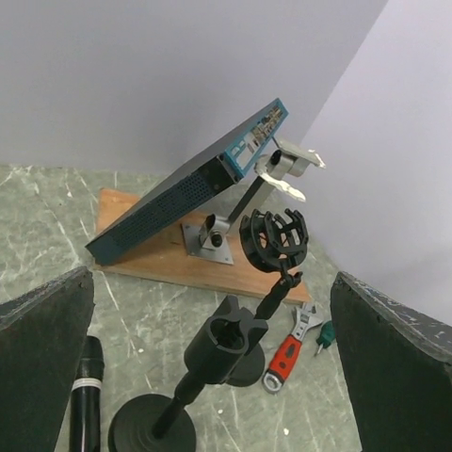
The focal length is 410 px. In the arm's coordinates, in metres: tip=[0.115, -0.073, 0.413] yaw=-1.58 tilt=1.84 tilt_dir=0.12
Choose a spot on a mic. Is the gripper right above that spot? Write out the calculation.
Mic: pixel (84, 411)
Going straight down, the gripper lands: below the image
Gap right in the image ≈ 0.000 m
Gap up in the image ≈ 0.149 m
Image right, in the arm's axes = (cos(yaw), sin(yaw)) = (cos(-1.58), sin(-1.58)) = (-0.009, -1.000)
Image up, in the arm's axes = (-sin(yaw), cos(yaw)) = (1.000, -0.009)
Move = gap right * image right + gap up * image up = 0.000 * (-0.009, -1.000) + 0.149 * (1.000, -0.009) = (0.149, -0.001) m
New position = tip + move = (0.115, -0.073) + (0.149, -0.001) = (0.264, -0.074) m
Length of the move = sqrt(0.149^2 + (-0.001)^2) = 0.149 m
Lined up (within 0.02 m)? 0.149 >= 0.02, so no
